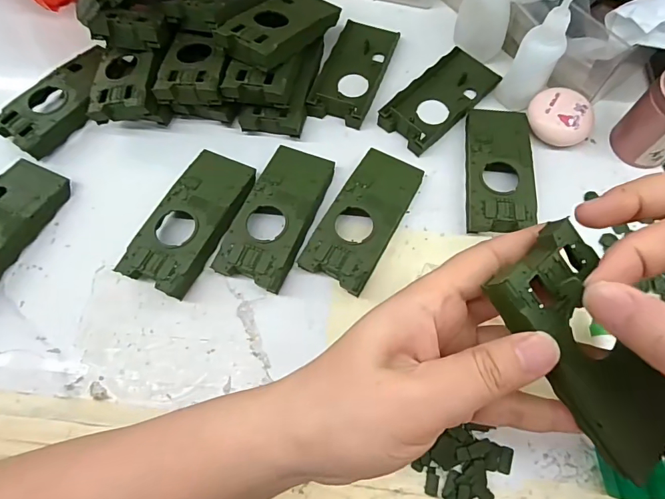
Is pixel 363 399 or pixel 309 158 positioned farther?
pixel 309 158

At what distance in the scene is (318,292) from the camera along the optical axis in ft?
0.95

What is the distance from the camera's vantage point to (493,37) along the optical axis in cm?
32.0

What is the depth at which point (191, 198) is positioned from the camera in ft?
0.99

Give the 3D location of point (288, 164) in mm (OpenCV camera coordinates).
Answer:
(-31, -63, 311)

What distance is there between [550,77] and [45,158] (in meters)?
0.40

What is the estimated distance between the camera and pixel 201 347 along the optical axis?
28.5 cm

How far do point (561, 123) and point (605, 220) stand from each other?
16.7 cm

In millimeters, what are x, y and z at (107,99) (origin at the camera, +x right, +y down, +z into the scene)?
(-163, -111, 318)

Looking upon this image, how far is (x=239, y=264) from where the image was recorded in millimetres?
281

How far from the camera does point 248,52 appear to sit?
0.29 metres

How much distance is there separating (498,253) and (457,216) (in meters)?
0.12

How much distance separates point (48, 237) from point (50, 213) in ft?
0.06

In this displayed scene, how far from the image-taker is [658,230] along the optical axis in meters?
0.14

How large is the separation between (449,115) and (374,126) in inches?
2.40

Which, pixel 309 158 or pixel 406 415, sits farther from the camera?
pixel 309 158

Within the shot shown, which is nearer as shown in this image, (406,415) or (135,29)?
(406,415)

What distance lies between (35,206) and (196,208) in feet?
0.38

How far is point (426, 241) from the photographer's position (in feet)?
0.97

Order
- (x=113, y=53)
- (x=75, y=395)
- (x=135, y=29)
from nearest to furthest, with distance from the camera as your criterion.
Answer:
(x=75, y=395)
(x=135, y=29)
(x=113, y=53)

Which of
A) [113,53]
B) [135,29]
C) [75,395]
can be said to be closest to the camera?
[75,395]

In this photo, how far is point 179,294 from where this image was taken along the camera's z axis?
11.34 inches

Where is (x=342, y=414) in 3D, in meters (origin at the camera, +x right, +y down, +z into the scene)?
(0.005, 0.059, 0.156)
